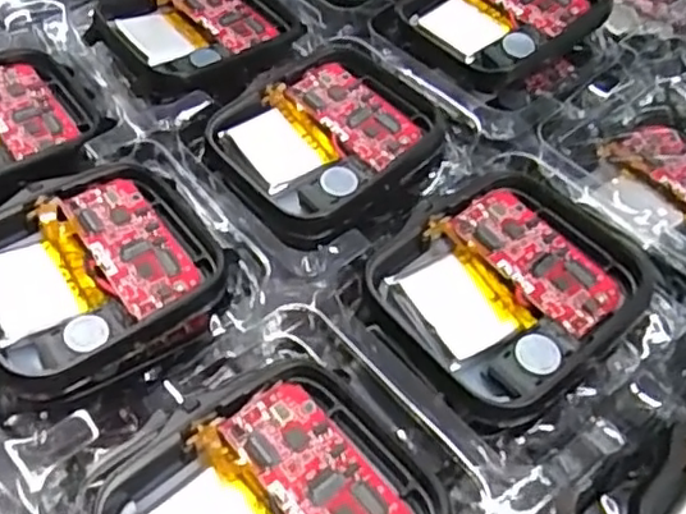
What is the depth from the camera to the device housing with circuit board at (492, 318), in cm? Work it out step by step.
Opposite edges: (422, 375), (587, 210)
Real size across the line of sight ≈ 4.2 cm
Apparent size = √((587 − 422)² + (375 − 210)²) = 233 px
Focal length ≈ 760 px
Distance = focal length × real size ÷ apparent size = 760 × 4.2 ÷ 233 = 13.7 cm
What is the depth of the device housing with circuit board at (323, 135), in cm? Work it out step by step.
Opposite edges: (396, 75), (256, 216)
Real size across the line of sight ≈ 4.2 cm
Apparent size = √((396 − 256)² + (216 − 75)²) = 199 px
Distance = focal length × real size ÷ apparent size = 760 × 4.2 ÷ 199 = 16.0 cm
